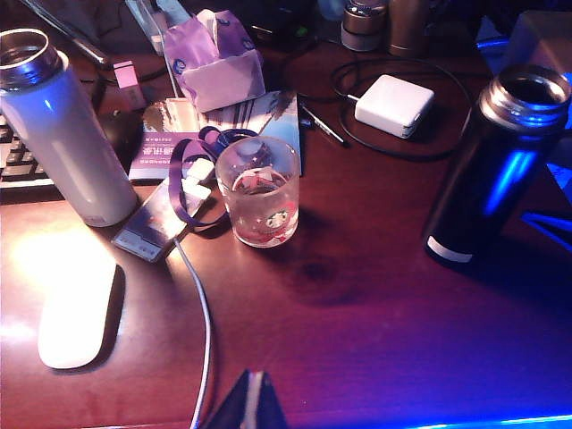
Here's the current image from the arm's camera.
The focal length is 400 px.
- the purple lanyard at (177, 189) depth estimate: 18.0 inches
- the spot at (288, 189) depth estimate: 14.5 inches
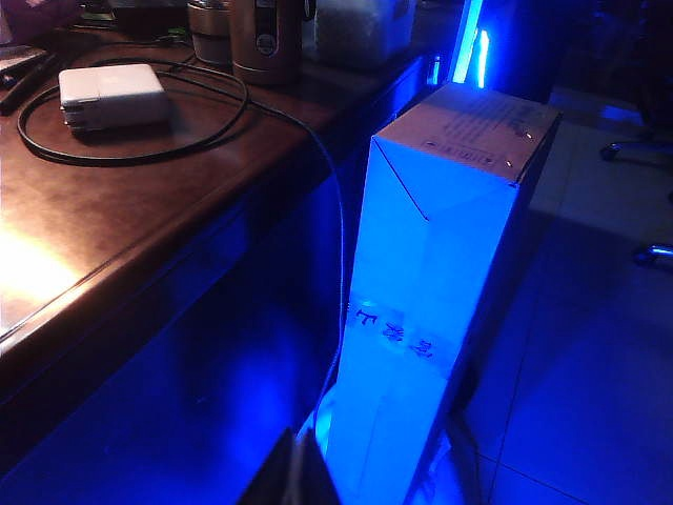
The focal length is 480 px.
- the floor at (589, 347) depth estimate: 49.5 inches
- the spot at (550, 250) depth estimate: 62.7 inches
